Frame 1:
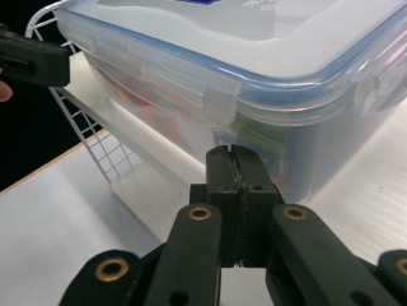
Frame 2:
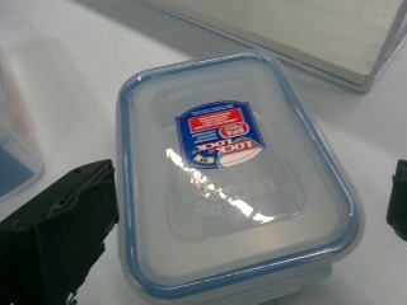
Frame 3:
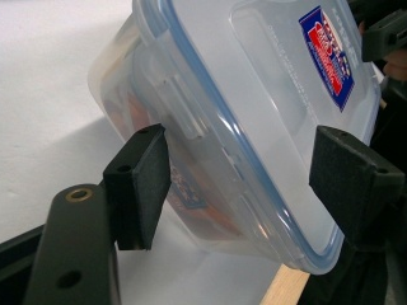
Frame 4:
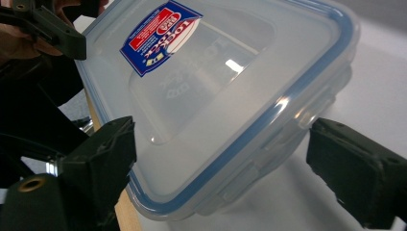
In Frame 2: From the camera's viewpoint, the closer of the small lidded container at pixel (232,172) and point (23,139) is the small lidded container at pixel (232,172).
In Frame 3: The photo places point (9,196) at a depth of 12.0 centimetres.
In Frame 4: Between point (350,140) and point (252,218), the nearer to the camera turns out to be point (350,140).
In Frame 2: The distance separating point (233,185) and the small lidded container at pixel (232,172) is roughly 0.7 centimetres.
